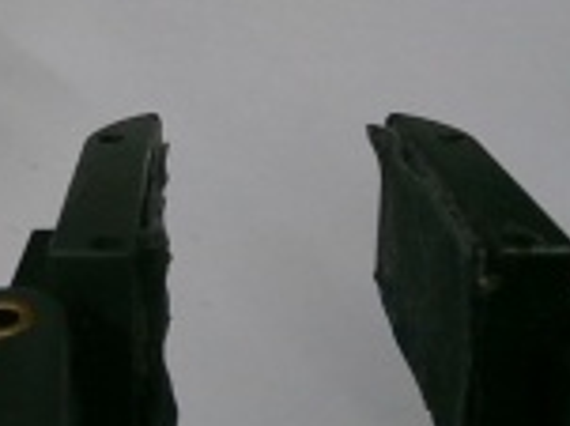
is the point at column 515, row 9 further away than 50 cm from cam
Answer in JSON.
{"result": false}

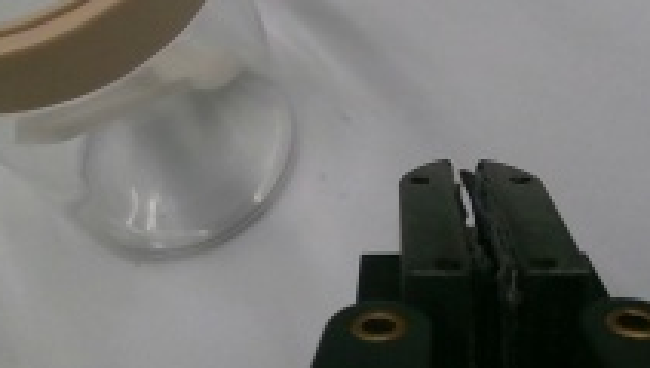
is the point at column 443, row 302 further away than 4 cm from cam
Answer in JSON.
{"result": true}

